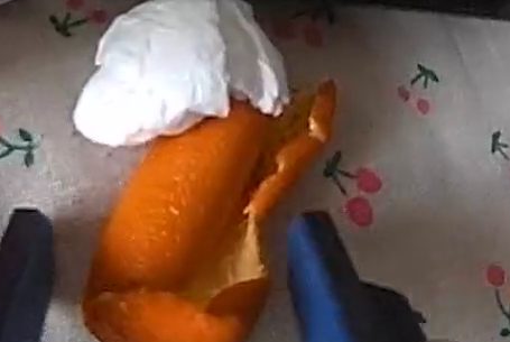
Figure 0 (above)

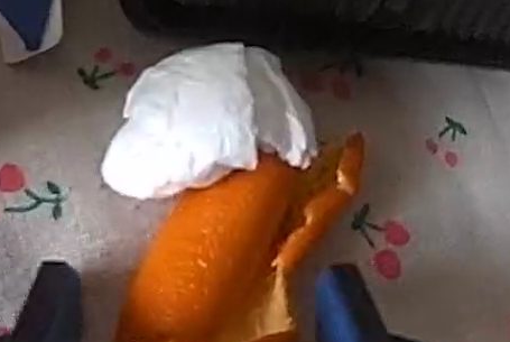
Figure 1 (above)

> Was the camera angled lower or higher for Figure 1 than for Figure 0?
Higher.
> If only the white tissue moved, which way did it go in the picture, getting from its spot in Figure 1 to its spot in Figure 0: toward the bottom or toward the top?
Toward the top.
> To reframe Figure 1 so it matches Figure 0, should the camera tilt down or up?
Down.
